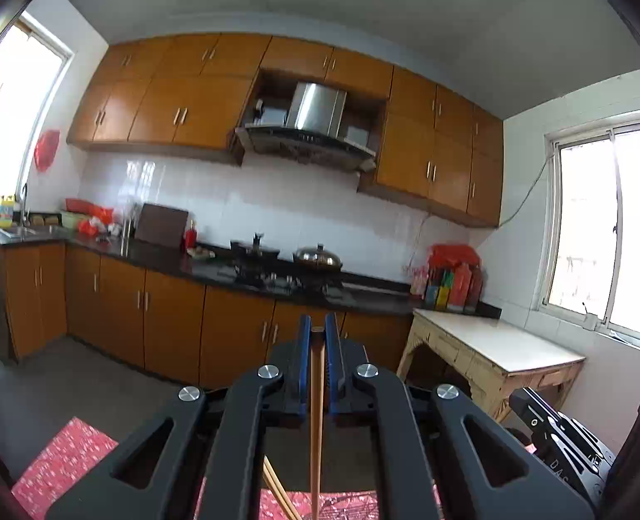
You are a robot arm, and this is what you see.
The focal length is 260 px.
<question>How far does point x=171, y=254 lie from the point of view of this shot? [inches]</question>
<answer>58.9 in.</answer>
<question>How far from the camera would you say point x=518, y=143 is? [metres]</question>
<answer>1.444 m.</answer>
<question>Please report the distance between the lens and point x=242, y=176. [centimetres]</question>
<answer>174.6 cm.</answer>
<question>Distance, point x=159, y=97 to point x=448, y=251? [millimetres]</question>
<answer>2450 mm.</answer>
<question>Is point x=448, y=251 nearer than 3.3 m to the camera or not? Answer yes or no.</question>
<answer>Yes.</answer>
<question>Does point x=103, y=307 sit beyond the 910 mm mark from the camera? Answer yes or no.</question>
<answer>Yes.</answer>
